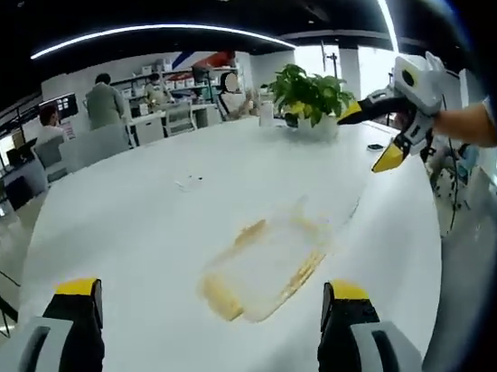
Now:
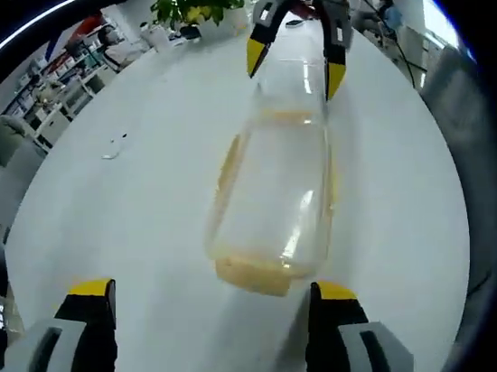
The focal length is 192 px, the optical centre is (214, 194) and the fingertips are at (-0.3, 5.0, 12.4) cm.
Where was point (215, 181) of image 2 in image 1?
[234, 238]
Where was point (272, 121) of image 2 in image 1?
[294, 223]
